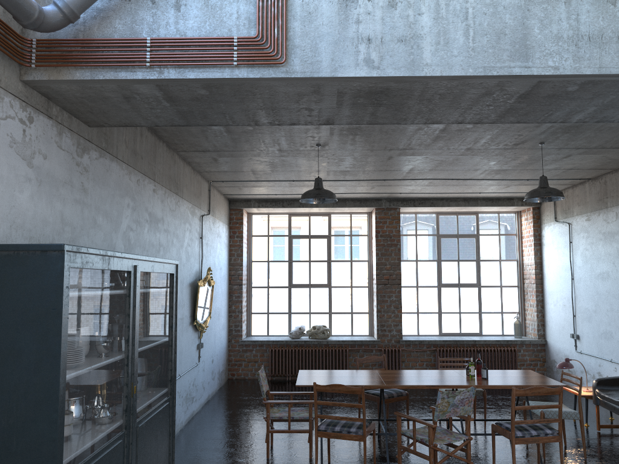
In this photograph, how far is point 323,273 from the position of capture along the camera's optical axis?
1250 cm

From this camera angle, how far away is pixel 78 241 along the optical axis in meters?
4.41

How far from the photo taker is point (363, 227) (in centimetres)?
1258

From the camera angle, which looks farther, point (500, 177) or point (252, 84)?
point (500, 177)

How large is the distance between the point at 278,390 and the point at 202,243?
3.38 meters

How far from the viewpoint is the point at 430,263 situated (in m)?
12.5

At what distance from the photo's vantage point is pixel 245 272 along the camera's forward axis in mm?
12207

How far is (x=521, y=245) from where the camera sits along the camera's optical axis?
12365mm

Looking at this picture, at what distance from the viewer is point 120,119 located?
14.5ft

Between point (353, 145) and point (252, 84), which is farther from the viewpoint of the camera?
point (353, 145)

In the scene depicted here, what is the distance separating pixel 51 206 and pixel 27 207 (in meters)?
0.32

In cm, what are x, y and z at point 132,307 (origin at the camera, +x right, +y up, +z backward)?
(-132, -56, -398)

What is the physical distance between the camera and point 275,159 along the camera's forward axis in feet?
26.2

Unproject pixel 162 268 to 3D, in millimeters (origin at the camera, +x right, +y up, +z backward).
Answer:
(-1305, -325, -4771)

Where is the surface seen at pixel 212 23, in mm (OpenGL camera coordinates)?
(-645, 1384, -3564)

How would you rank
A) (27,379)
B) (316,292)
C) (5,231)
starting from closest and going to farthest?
1. (27,379)
2. (5,231)
3. (316,292)

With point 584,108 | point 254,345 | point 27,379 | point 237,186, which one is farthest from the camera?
point 254,345

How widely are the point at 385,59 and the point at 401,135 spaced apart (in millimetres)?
3198

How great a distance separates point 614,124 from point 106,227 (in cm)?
572

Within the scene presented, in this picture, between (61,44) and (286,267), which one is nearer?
(61,44)

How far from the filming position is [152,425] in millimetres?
4455

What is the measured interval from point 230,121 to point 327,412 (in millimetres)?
5669

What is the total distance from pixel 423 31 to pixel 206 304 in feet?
21.6
